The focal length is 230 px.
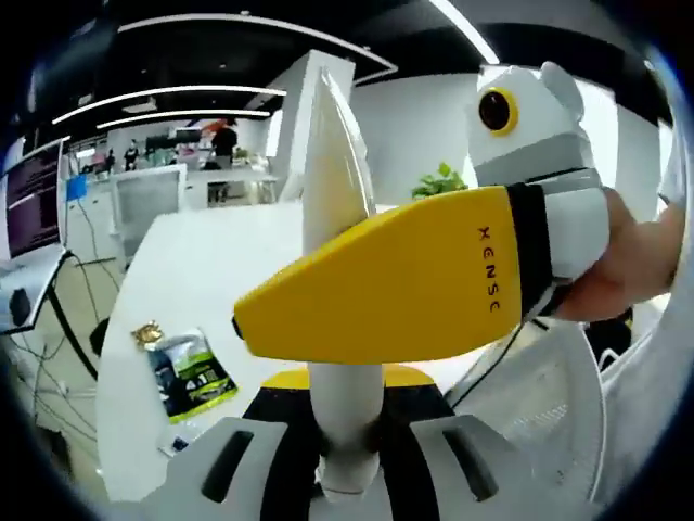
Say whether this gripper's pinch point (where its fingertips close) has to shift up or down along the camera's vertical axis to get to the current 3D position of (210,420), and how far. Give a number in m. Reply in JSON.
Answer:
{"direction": "down", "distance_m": 0.149}

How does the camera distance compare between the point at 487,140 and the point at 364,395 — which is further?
the point at 487,140

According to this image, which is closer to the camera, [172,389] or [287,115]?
[172,389]

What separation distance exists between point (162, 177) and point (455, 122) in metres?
3.007

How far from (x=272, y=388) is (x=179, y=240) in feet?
2.535

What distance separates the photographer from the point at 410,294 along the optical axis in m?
0.041

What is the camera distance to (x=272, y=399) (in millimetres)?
73

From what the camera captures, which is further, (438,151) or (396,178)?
(396,178)

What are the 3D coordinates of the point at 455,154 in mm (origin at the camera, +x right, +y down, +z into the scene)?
(1285, -1290, 2403)

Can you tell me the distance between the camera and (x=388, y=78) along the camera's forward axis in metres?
2.865

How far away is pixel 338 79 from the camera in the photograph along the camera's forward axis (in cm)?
250.1

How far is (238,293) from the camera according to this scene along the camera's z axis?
1.456ft

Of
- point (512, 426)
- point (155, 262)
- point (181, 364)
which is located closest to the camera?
point (512, 426)

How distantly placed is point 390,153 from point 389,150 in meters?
0.059

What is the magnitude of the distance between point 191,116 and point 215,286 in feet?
19.462

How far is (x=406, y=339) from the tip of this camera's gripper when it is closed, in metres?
0.091

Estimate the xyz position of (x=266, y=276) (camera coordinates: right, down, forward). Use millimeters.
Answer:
(-204, 39, 526)

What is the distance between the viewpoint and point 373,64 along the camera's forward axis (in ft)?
8.517

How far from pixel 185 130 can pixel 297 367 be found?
5.386 m

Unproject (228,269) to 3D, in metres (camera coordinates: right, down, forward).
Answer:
(-0.310, 0.024, 0.522)

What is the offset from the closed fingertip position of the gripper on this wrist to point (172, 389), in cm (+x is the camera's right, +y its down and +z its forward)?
(-24.3, 12.7, 8.3)

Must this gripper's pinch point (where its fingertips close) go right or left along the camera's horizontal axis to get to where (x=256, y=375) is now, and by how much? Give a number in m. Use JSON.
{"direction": "left", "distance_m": 0.134}

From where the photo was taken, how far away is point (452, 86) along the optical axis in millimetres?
2167

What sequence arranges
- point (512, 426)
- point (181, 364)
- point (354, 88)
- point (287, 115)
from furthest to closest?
point (354, 88)
point (287, 115)
point (181, 364)
point (512, 426)

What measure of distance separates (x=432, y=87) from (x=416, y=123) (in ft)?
2.054

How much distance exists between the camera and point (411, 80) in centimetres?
258.7

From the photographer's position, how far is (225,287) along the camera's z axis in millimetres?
453
